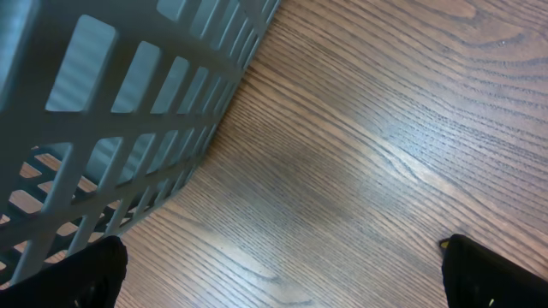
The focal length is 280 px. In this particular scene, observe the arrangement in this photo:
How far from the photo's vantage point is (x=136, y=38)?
86mm

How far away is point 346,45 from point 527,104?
0.15 metres

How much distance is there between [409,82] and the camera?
9.02 inches

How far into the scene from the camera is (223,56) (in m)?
0.16

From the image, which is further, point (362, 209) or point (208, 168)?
point (208, 168)

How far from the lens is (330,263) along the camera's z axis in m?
0.26

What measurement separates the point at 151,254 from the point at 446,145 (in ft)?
0.98

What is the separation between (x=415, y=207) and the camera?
0.24 metres

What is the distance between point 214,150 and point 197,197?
5.1cm

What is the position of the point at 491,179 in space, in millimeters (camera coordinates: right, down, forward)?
(177, 20, 224)

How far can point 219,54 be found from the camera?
0.488ft

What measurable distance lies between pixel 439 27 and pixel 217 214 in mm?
253

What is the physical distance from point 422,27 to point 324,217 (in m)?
0.18

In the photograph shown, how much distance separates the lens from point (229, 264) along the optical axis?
27.5 centimetres

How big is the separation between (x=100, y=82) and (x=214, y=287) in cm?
25.2

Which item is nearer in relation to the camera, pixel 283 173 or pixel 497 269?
pixel 497 269

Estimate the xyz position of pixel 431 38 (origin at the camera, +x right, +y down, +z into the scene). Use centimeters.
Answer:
(12.7, -9.4, 22.3)

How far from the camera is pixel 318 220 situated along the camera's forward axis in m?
0.25

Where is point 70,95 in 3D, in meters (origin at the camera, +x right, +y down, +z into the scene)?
(-0.198, -0.058, 0.267)

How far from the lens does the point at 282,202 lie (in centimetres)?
25.9
